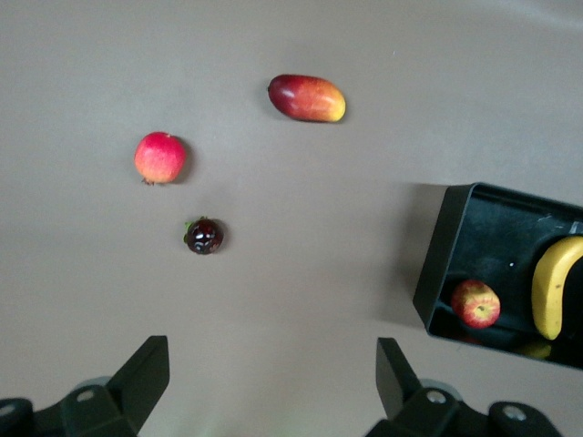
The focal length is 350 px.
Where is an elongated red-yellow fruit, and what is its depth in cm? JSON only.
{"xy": [304, 97], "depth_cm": 52.5}
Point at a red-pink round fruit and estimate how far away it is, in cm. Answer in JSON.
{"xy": [160, 154], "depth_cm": 53.0}
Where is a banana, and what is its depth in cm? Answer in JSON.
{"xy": [551, 270], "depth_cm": 57.7}
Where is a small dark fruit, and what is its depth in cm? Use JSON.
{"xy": [203, 237], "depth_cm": 56.6}
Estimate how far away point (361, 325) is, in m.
0.639
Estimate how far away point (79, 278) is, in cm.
63.3
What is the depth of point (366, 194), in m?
0.601
